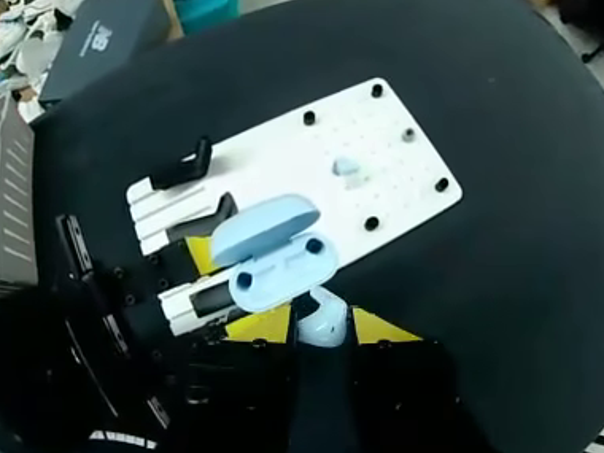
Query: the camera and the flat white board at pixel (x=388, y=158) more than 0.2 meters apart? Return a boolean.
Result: true
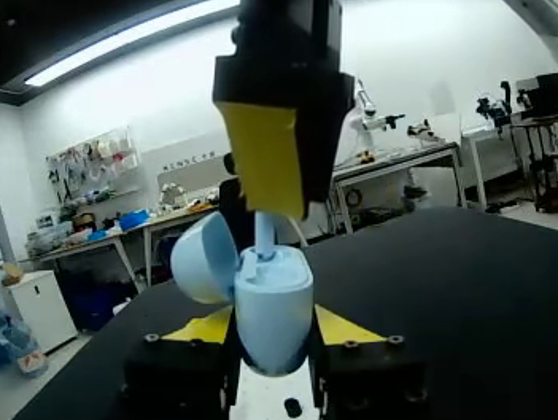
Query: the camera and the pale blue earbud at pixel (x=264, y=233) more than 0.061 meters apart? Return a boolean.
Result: true
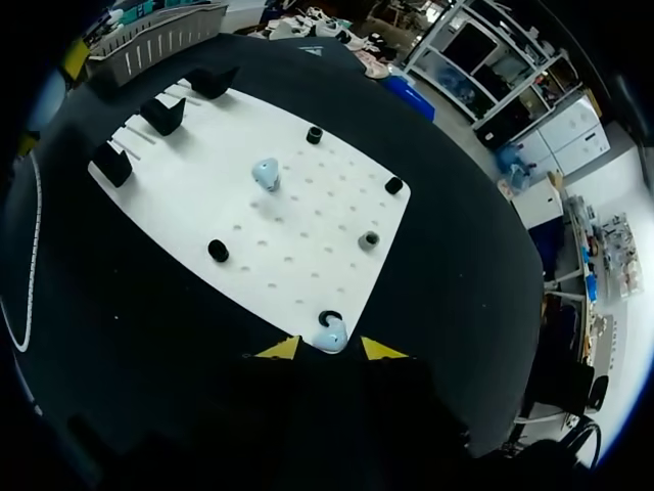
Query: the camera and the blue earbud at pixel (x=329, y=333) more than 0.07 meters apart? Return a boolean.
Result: true
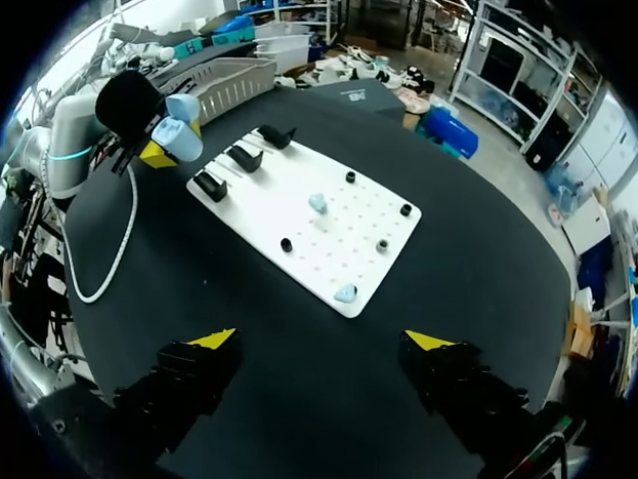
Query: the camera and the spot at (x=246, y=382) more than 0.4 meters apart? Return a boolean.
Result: false
